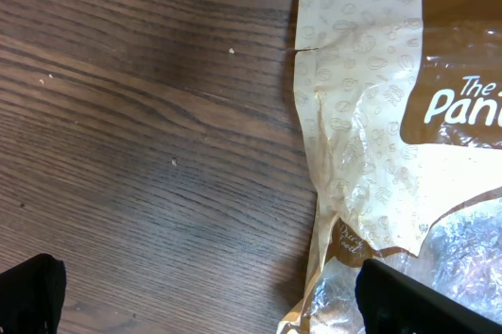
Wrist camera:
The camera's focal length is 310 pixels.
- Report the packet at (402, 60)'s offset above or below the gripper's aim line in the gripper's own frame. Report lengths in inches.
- 2.3 inches up.
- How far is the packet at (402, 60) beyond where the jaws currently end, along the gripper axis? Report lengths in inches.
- 1.8 inches.
